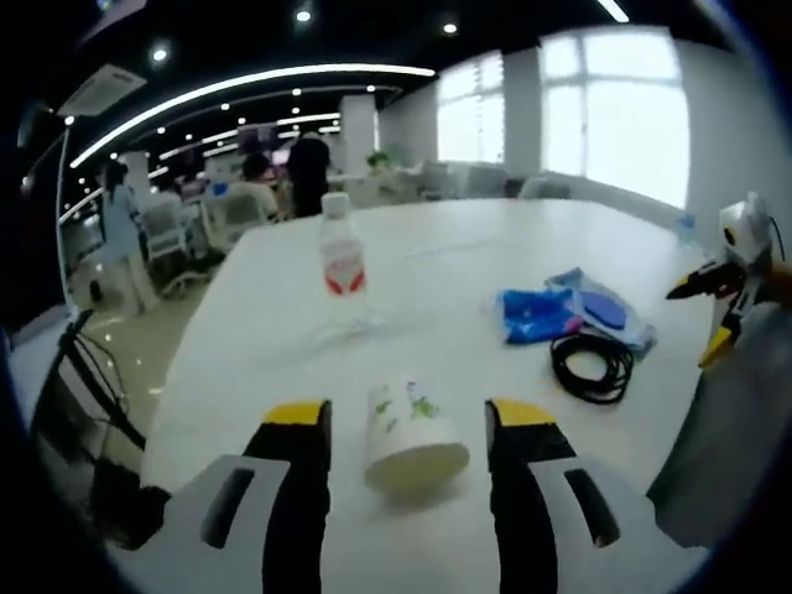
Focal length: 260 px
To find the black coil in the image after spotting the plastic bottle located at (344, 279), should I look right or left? right
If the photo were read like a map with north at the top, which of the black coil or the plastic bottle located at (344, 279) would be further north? the plastic bottle
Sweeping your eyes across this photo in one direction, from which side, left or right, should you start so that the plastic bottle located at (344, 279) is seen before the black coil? left
